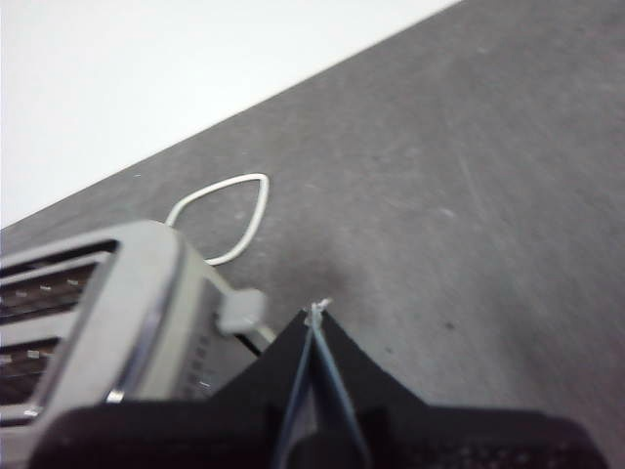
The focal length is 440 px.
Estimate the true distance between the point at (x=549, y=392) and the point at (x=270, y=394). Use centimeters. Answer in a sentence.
My estimate is 27.9 cm.
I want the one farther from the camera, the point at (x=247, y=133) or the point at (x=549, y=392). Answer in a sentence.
The point at (x=247, y=133) is the more distant one.
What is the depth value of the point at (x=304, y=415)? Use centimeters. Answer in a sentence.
It's roughly 11.8 cm from the lens.
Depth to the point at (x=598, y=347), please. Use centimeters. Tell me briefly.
About 30.2 cm.
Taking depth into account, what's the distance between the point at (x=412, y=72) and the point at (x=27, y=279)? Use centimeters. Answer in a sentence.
The distance is about 53.3 cm.
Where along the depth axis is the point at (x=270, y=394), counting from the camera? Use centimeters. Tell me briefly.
Somewhere near 8.2 cm.
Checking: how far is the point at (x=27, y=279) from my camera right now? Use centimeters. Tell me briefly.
About 29.5 cm from the camera.
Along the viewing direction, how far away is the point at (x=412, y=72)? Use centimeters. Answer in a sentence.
The depth is 62.7 cm.
